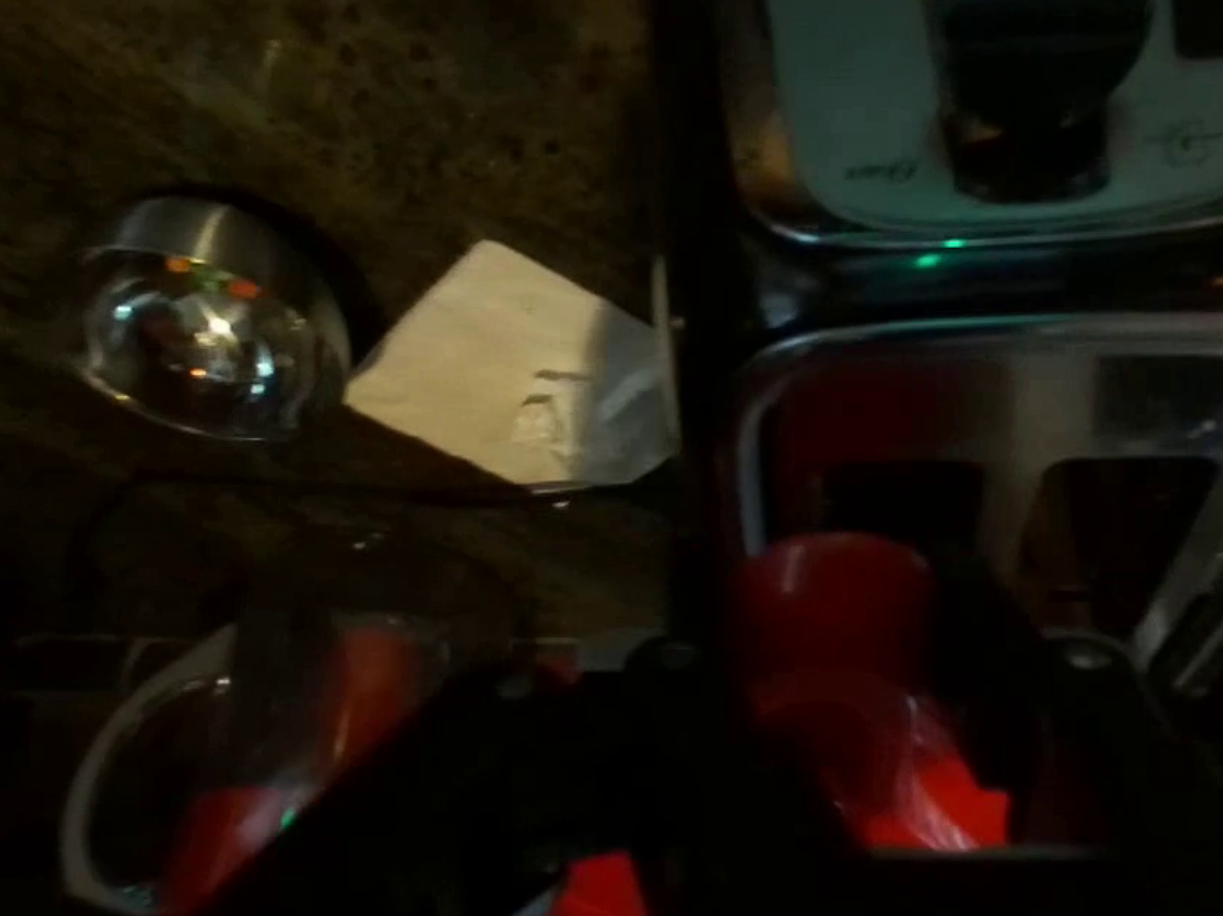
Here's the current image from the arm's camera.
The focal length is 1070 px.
Question: How wide do my fingers need to spread to hold the metal bowl near [200, 308]? Report lengths in cm. Reply in plain English.
Answer: 10.9 cm

